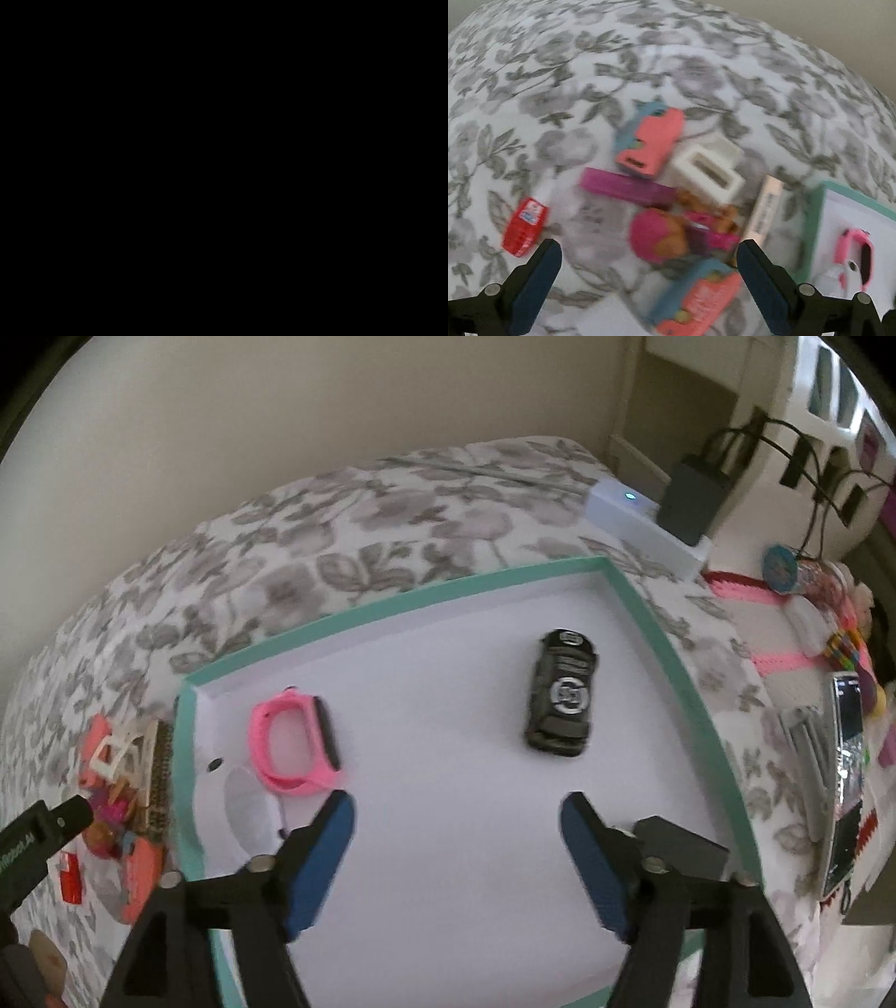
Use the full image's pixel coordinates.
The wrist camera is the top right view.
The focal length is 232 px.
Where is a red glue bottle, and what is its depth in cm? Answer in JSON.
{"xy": [524, 226], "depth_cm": 17.1}
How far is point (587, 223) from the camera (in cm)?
18.9
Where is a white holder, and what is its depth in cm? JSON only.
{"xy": [707, 170], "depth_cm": 17.9}
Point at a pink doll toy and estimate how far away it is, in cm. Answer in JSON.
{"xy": [667, 234], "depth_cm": 14.9}
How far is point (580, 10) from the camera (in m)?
0.31
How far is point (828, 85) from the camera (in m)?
0.24
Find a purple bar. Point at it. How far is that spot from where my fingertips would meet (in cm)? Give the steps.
Where the fingertips would meet: at (647, 238), depth ≈ 13.1 cm
Purple bar: at (626, 188), depth ≈ 19.0 cm
Ahead = object depth − fingertip depth = 19.0 − 13.1 = 5.9 cm
Right of the fingertips ≈ -1.7 cm
Down from the fingertips ≈ -2.6 cm
Total distance = √(ahead² + right² + down²) = √(5.9² + (-1.7)² + (-2.6)²) = 6.7 cm
